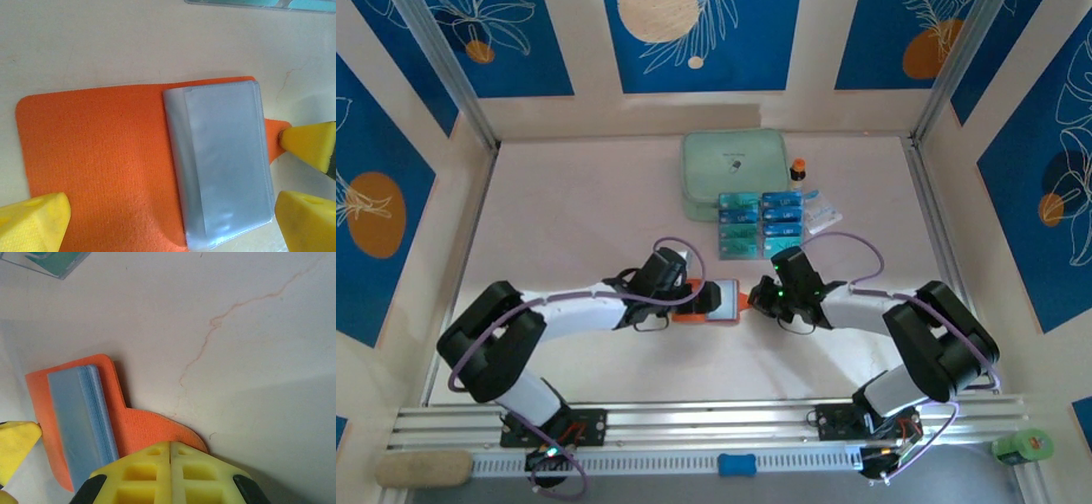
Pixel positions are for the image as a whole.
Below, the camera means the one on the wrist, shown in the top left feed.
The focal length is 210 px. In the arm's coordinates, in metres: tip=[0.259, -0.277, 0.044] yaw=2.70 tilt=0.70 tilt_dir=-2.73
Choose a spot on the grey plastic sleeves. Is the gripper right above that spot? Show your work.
Grey plastic sleeves: pixel (223, 168)
Spot straight below the gripper: (148, 189)
Error right in the picture ≈ 0.045 m
Error up in the picture ≈ 0.009 m
Picture right, in the arm's axes = (cos(yaw), sin(yaw)) = (cos(2.70), sin(2.70)) = (-0.904, 0.427)
Picture up, in the arm's axes = (-sin(yaw), cos(yaw)) = (-0.427, -0.904)
Move = error right × picture right + error up × picture up = 0.045 × (-0.904, 0.427) + 0.009 × (-0.427, -0.904) = (-0.045, 0.011) m
Target = tip + move = (0.259, -0.277) + (-0.045, 0.011) = (0.214, -0.266) m
Distance to move = √((-0.045)² + 0.011²) = 0.046 m
Lined up (within 0.02 m)? 0.046 ≥ 0.02, so no
